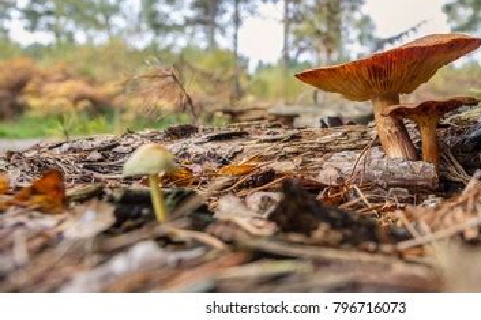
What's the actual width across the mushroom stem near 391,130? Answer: 1.2 cm
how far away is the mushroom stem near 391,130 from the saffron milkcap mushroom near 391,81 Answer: 2.4 cm
